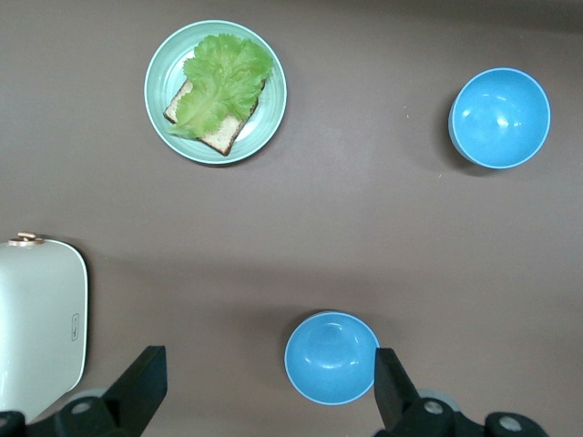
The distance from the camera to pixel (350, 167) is 0.520 metres.
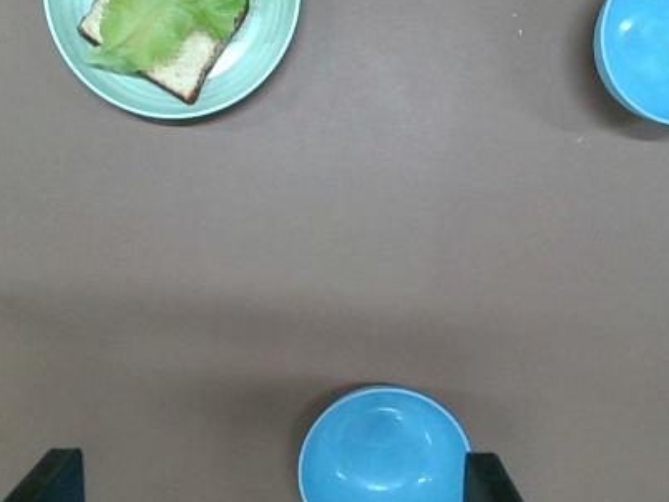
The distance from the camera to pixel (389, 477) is 0.550 metres.
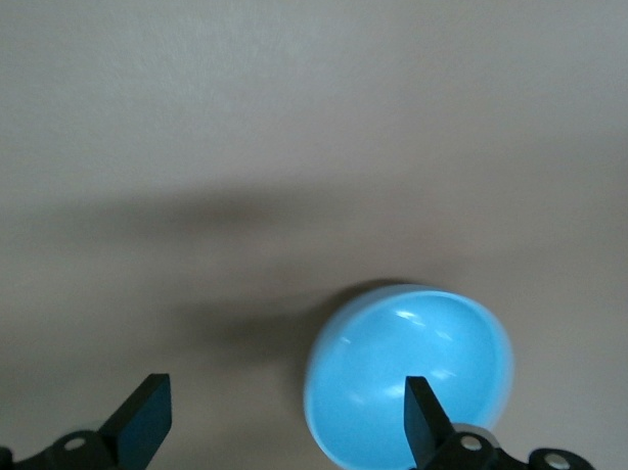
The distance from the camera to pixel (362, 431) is 0.284 metres.
